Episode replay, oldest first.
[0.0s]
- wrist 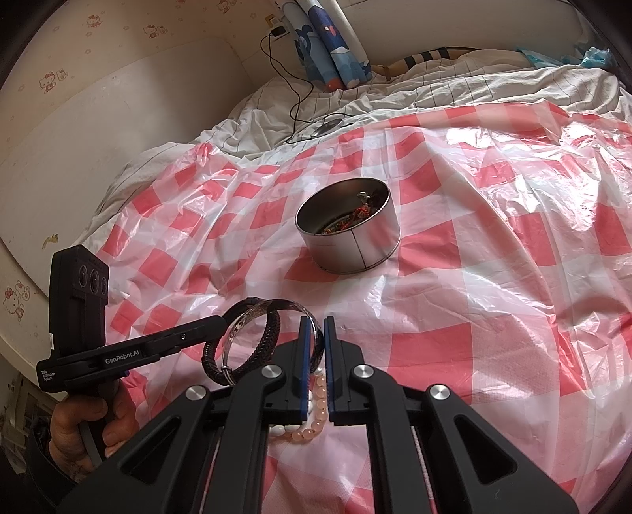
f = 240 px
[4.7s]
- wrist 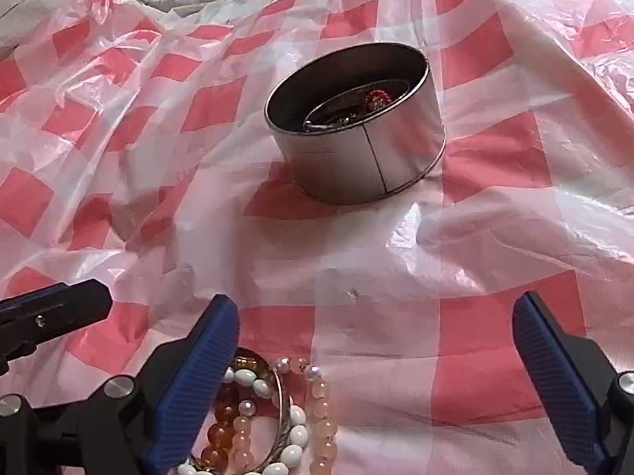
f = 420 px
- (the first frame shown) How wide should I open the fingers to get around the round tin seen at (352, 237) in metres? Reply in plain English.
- Best guess: 0.09 meters.
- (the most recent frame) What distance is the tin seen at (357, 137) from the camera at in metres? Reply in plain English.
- I'd say 0.20 meters.
